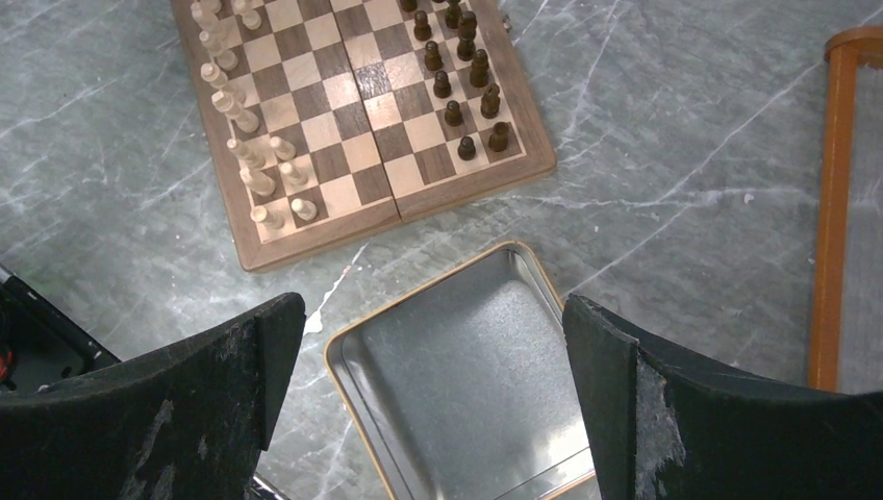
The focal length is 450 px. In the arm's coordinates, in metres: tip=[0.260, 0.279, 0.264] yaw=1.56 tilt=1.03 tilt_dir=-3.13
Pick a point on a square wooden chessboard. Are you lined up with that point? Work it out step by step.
Square wooden chessboard: at (329, 73)
Spot straight below the gripper: (453, 314)
Error right in the picture ≈ -0.111 m
Error up in the picture ≈ 0.214 m
Picture right, in the arm's axes = (cos(yaw), sin(yaw)) = (cos(1.56), sin(1.56)) = (0.011, 1.000)
Picture up, in the arm's axes = (-sin(yaw), cos(yaw)) = (-1.000, 0.011)
Move = error right × picture right + error up × picture up = -0.111 × (0.011, 1.000) + 0.214 × (-1.000, 0.011) = (-0.215, -0.109) m
Goal = tip + move = (0.260, 0.279) + (-0.215, -0.109) = (0.045, 0.170) m
Distance to move = √((-0.215)² + (-0.109)²) = 0.241 m
Lined up (within 0.02 m)? 0.241 ≥ 0.02, so no
